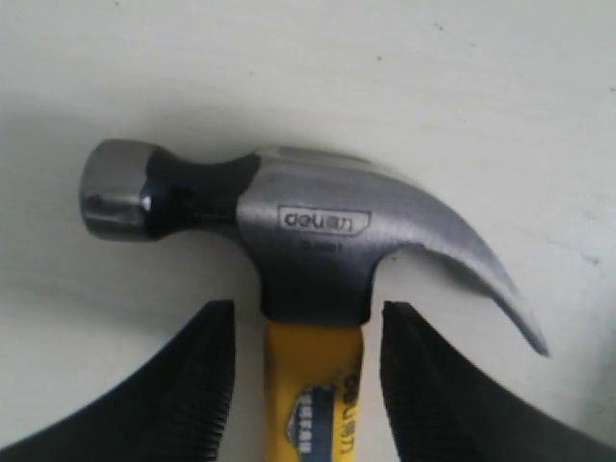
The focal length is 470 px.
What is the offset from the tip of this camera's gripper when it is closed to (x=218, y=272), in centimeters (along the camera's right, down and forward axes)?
(-2.5, -1.5, 0.9)

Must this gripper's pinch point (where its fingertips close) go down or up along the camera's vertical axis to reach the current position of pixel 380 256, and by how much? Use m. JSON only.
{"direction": "up", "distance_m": 0.022}

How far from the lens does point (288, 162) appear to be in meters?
0.102

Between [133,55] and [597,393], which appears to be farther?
[597,393]

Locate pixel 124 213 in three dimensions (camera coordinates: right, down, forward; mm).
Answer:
(-38, 1, 99)

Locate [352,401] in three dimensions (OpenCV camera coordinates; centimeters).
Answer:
(1.1, 4.7, 11.6)

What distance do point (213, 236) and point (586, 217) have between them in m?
0.099

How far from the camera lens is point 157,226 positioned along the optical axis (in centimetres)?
10.1

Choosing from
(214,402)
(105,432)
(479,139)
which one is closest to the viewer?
(105,432)

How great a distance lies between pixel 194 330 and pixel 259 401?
2.03 inches

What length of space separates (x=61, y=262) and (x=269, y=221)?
6.5 centimetres

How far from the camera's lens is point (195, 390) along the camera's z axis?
0.278ft

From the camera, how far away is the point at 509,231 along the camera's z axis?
12.6 centimetres

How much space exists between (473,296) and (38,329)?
12.0cm

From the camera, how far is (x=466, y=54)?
0.116 m

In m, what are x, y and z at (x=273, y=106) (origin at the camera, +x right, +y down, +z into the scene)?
(-0.008, -0.026, 0.118)

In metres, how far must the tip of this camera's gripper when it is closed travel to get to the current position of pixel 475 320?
0.047

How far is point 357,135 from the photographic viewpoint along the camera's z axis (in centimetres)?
12.0

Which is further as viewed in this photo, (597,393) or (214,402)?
(597,393)

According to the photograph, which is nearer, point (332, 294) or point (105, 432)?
point (105, 432)

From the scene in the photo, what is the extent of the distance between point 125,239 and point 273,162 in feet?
0.120

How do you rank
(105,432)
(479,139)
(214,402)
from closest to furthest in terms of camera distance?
(105,432), (214,402), (479,139)

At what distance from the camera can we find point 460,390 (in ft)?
0.256

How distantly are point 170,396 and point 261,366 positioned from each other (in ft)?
0.207

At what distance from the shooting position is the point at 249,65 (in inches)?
4.57

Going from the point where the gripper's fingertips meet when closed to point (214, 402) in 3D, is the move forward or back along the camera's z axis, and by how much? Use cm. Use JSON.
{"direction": "back", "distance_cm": 2.0}

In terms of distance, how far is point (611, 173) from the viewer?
0.403ft
